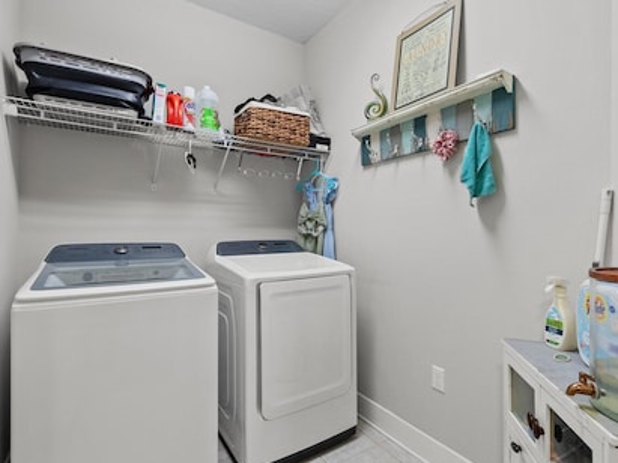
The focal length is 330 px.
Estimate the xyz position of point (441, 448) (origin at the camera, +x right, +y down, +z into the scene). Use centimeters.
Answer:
(64, 107, 165)

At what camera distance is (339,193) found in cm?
232

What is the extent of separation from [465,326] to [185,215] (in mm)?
1713

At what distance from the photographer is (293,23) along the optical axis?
2.42m

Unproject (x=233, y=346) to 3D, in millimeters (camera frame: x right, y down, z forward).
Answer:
(-388, 579, 1620)

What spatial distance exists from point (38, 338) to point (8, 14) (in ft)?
4.84

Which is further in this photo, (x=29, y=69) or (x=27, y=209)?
(x=27, y=209)

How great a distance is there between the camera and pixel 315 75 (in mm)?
2566

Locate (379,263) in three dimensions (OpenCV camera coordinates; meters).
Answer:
(0.41, 0.20, 2.00)

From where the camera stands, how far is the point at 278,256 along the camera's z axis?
2193mm

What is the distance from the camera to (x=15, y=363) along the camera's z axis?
40.0 inches

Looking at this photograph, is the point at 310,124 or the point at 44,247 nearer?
the point at 44,247

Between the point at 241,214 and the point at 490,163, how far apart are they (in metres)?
1.53

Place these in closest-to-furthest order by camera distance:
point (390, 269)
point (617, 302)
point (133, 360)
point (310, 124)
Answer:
point (617, 302)
point (133, 360)
point (390, 269)
point (310, 124)

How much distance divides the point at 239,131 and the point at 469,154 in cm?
131

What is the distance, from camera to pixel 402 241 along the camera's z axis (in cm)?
187

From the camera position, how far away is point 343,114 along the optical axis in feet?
7.50

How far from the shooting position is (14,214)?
1.53 meters

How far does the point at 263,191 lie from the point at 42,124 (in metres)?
1.34

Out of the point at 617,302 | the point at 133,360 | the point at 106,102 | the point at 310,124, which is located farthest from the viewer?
the point at 310,124

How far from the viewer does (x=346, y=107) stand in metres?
2.26

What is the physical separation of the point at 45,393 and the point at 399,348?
1630 millimetres

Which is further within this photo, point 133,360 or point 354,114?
point 354,114
